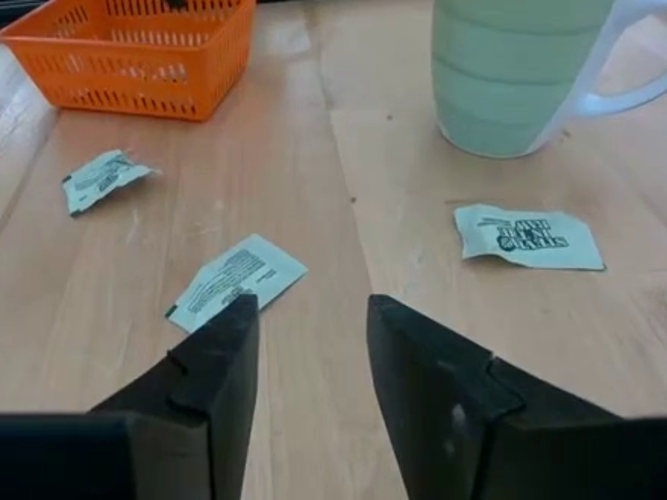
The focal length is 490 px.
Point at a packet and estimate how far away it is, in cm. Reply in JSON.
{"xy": [234, 279], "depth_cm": 22.0}
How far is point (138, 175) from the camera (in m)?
0.27
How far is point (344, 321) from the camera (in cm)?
20.2
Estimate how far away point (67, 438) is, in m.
0.04
